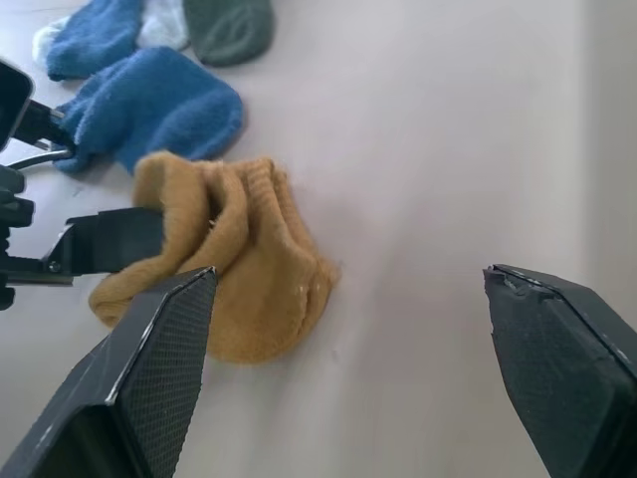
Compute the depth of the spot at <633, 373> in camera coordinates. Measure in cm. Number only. 5.7
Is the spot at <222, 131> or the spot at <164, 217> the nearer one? spot at <164, 217>
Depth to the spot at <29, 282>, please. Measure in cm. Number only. 17.0
